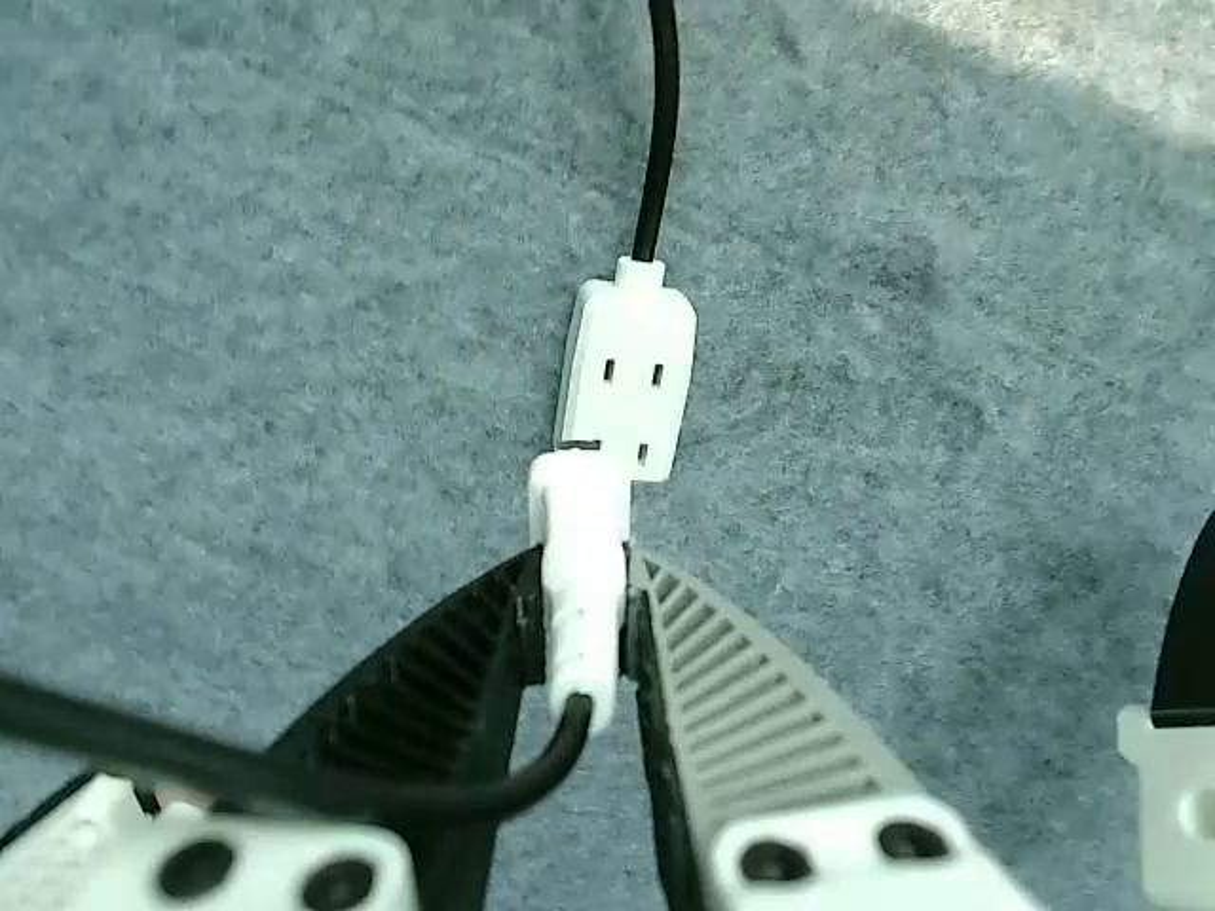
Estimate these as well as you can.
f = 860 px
**Suppose the outlet socket and the two-prong plug were aligned directly in front of the lens, one behind the other. Which would hide the other, the two-prong plug or the outlet socket?**
The two-prong plug.

**When a scanner sweeps this picture from top to bottom, does it reach the outlet socket later than the two-prong plug?**
No.

**Suppose both were swapped for identical balls at the same spots. Which ball would appear tinier, the two-prong plug or the outlet socket?**
The outlet socket.

